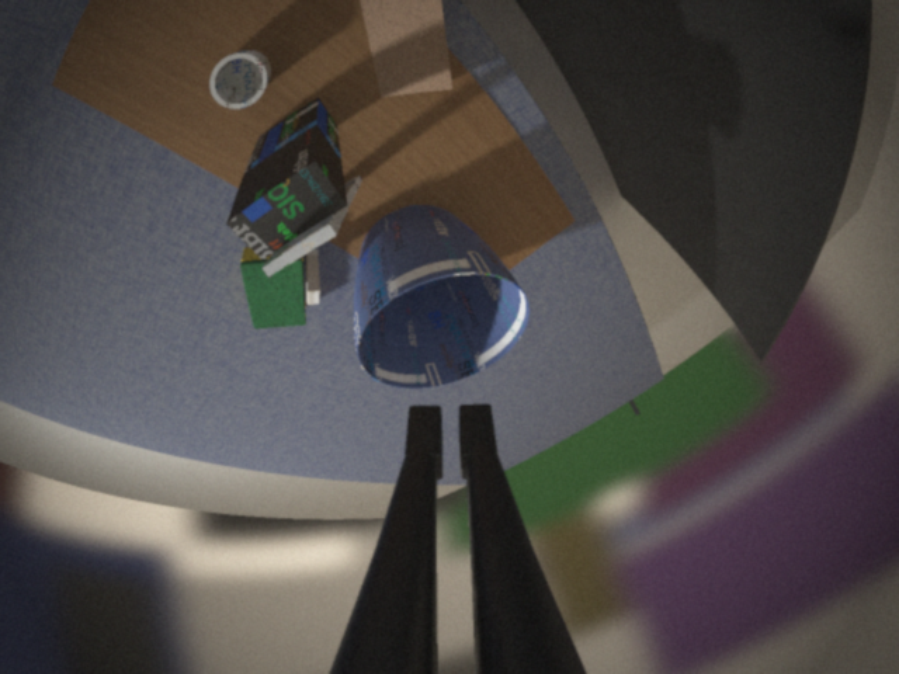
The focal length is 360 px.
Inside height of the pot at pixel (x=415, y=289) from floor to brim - 12cm
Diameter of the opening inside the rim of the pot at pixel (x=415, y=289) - 15cm
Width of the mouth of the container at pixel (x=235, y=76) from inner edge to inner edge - 3cm
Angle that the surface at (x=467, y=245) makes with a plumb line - 7 deg
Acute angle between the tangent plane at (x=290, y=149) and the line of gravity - 0 deg
